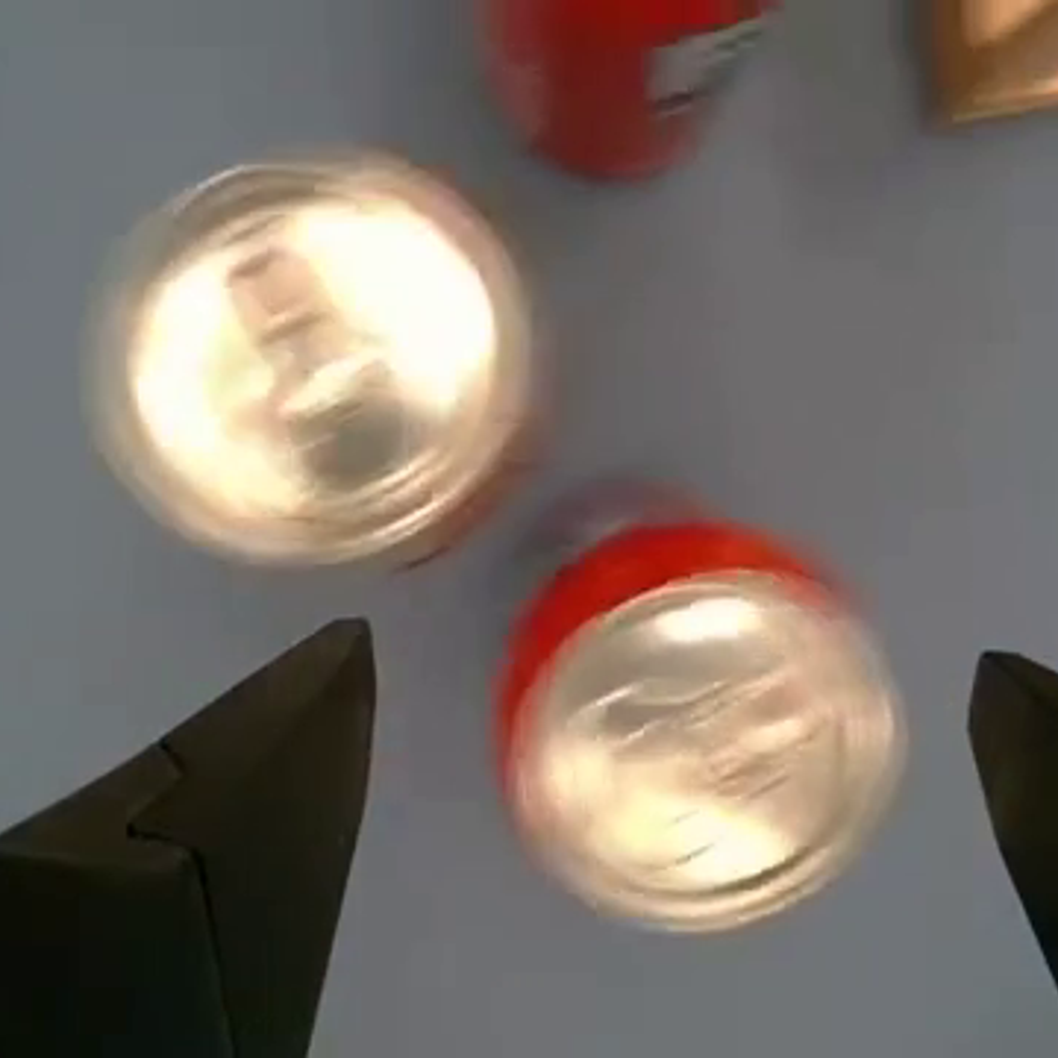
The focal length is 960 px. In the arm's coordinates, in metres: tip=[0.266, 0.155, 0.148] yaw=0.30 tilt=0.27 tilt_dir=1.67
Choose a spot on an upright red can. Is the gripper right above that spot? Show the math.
Upright red can: pixel (692, 721)
Where the gripper would land: (673, 631)
Offset right in the picture ≈ 0.003 m
Offset up in the picture ≈ -0.014 m
Picture right, in the arm's axes = (cos(yaw), sin(yaw)) = (cos(0.30), sin(0.30)) = (0.955, 0.296)
Picture up, in the arm's axes = (-sin(yaw), cos(yaw)) = (-0.296, 0.955)
Move = offset right × picture right + offset up × picture up = 0.003 × (0.955, 0.296) + (-0.014) × (-0.296, 0.955) = (0.007, -0.012) m
New position = tip + move = (0.266, 0.155) + (0.007, -0.012) = (0.273, 0.143) m
Distance to move = √(0.007² + (-0.012)²) = 0.014 m
Lined up (within 0.02 m)? 0.014 < 0.02, so yes
